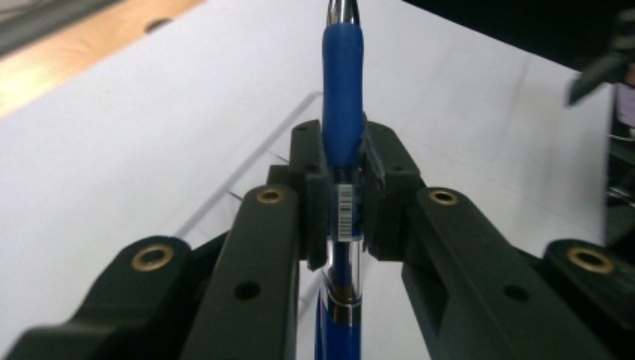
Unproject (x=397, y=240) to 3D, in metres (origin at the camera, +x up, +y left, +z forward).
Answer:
(-0.016, -0.022, 0.088)

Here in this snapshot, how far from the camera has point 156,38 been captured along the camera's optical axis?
0.36 m

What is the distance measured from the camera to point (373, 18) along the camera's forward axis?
0.44m

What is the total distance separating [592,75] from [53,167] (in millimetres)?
422

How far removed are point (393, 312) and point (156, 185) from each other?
0.681ft

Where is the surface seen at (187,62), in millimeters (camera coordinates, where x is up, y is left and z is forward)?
(126, 139, 347)

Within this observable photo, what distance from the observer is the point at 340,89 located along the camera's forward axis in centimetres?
9.7

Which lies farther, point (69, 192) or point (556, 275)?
point (69, 192)

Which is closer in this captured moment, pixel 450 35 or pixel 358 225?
pixel 358 225

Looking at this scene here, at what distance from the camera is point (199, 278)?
70mm

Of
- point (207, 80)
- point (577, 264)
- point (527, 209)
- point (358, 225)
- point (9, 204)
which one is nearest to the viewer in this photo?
point (577, 264)

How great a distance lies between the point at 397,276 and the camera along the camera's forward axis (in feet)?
0.81

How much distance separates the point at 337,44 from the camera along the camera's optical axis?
9.4 cm

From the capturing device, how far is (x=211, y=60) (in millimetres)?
353

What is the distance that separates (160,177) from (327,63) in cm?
21.7

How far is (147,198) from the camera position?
0.837ft

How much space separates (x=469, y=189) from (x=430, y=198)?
0.25 meters
